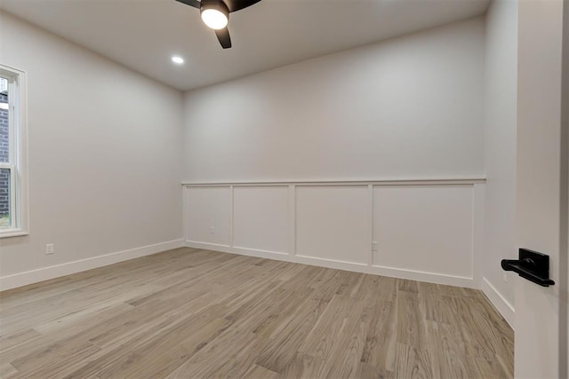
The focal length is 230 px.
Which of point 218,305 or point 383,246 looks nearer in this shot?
point 218,305

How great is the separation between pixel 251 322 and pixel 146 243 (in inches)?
106

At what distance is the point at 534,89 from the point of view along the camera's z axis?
21.9 inches

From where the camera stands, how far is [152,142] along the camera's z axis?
378 centimetres

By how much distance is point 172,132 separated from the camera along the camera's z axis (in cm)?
409

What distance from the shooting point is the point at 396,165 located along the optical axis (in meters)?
2.73

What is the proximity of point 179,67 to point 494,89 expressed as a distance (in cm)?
378

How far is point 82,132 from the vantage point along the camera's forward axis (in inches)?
116

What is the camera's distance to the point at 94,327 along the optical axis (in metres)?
1.72

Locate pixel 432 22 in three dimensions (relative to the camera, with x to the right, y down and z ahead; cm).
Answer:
(157, -177, 248)

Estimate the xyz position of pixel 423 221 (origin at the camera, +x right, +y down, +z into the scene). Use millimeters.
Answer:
(1533, 353, 2582)

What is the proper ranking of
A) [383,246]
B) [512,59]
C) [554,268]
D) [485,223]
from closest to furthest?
[554,268] < [512,59] < [485,223] < [383,246]

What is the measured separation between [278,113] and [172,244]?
286cm

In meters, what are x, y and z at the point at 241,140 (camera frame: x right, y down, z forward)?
(-0.68, -0.78, 3.72)

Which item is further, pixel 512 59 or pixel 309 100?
pixel 309 100

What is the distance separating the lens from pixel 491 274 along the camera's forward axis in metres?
2.13

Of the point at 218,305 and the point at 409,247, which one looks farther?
the point at 409,247

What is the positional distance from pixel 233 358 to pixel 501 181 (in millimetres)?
2431

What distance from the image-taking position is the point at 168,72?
3559 mm

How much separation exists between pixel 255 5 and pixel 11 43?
2.54 m

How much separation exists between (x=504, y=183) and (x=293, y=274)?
7.14 feet

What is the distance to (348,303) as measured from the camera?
2080 millimetres

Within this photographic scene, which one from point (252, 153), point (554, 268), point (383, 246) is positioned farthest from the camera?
point (252, 153)
